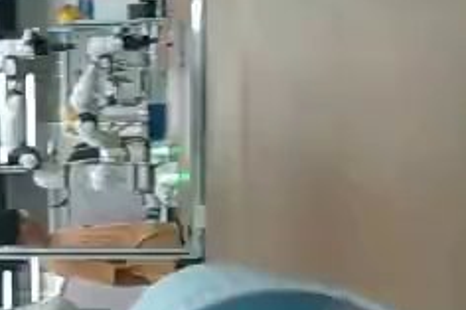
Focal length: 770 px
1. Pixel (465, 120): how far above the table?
Its height is 0.0 inches.
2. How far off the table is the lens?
The camera is at 6.7 inches.
